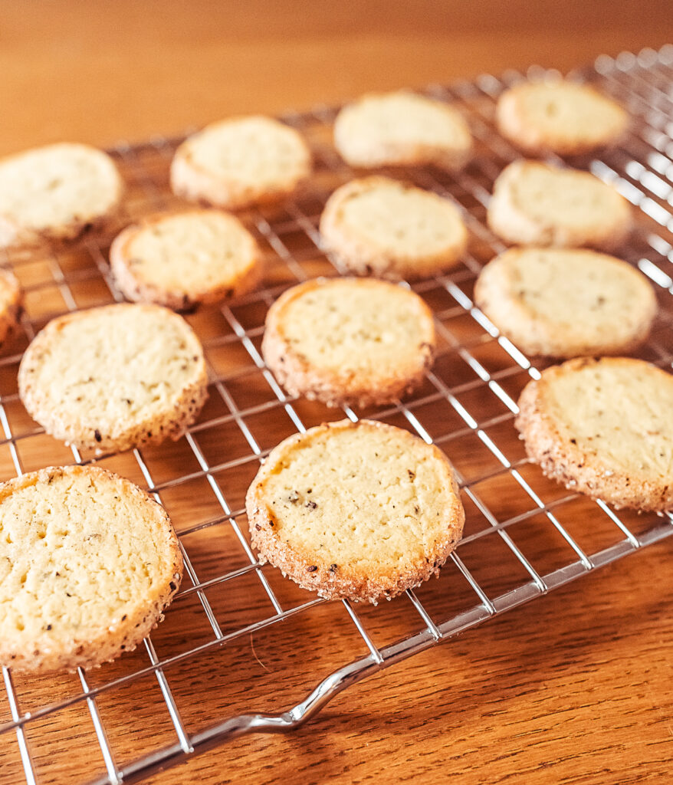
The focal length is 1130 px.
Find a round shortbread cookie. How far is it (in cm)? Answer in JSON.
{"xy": [356, 510], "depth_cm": 26.0}
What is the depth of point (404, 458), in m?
0.272
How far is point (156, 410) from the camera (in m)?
0.275
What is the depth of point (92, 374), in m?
0.284
